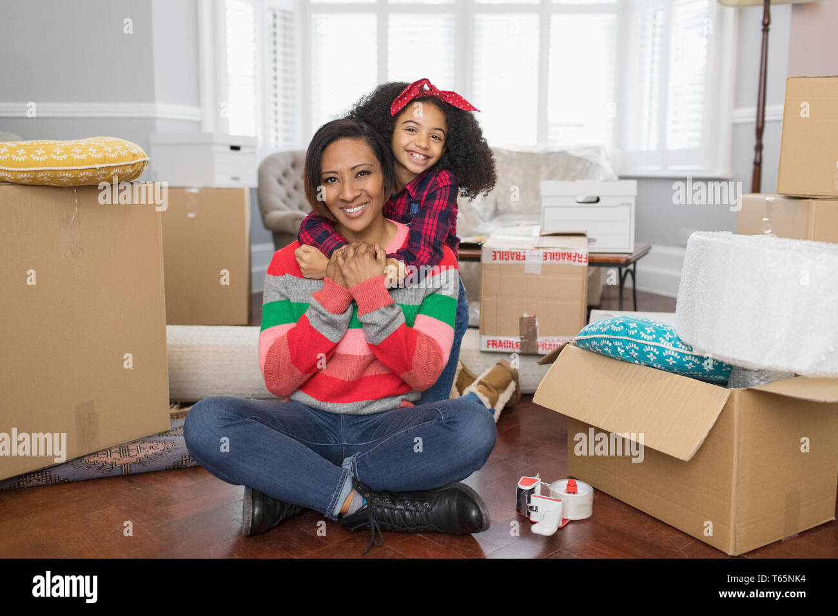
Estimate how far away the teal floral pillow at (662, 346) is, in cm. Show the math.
Edges: (581, 330), (733, 368)
Physical size: about 32.9 cm
Size in pixels = sqrt((733 - 581)^2 + (368 - 330)^2) = 157 px
Focal length: about 730 px
Depth = focal length * physical size / size in pixels = 730 * 32.9 / 157 = 153.0 cm
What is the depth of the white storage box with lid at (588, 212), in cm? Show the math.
Edges: (541, 216), (635, 216)
Physical size: about 35.5 cm
Size in pixels = 635 - 541 = 94 px
Depth = focal length * physical size / size in pixels = 730 * 35.5 / 94 = 275.7 cm
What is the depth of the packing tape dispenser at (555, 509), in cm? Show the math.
Edges: (516, 505), (592, 505)
Physical size: about 16.5 cm
Size in pixels = 592 - 516 = 76 px
Depth = focal length * physical size / size in pixels = 730 * 16.5 / 76 = 158.5 cm
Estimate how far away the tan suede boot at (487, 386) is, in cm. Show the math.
Edges: (503, 359), (495, 422)
Physical size: about 19.8 cm
Size in pixels = sqrt((503 - 495)^2 + (422 - 359)^2) = 64 px
Depth = focal length * physical size / size in pixels = 730 * 19.8 / 64 = 225.8 cm
